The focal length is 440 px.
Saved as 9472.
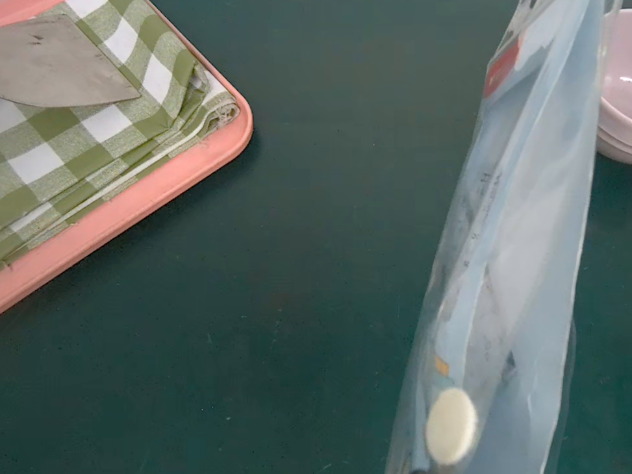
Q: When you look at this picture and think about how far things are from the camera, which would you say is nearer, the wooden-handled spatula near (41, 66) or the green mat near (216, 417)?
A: green mat
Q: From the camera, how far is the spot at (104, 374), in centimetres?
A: 27.9
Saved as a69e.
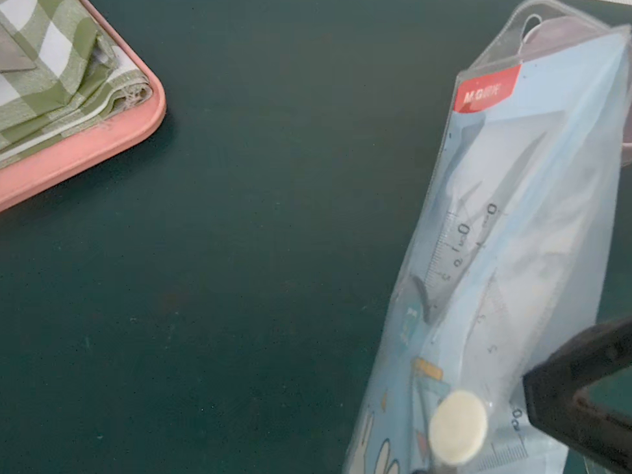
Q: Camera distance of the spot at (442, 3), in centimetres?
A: 39.5
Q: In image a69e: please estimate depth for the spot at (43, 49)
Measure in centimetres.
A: 33.2
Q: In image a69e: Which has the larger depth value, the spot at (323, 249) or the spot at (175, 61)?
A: spot at (175, 61)
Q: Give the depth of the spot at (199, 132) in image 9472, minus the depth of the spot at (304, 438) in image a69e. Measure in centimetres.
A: 11.1
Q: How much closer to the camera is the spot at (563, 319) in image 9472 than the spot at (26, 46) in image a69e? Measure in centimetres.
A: 26.9
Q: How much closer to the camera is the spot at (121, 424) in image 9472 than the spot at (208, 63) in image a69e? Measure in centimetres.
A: 8.8
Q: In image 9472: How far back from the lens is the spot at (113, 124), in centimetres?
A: 34.7
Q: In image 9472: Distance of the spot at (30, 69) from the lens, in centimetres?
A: 35.4
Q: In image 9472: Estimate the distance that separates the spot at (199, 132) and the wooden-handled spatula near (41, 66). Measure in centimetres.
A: 11.1
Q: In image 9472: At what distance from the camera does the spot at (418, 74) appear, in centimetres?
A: 35.6
